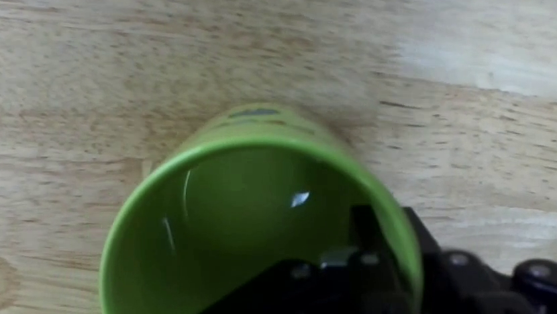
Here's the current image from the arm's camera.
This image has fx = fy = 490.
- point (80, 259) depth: 22.7 cm
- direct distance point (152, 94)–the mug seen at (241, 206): 6.2 cm
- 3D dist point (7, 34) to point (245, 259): 13.7 cm
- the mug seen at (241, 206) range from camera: 22.1 cm
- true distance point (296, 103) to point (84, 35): 9.2 cm
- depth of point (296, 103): 21.6 cm
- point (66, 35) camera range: 21.0 cm
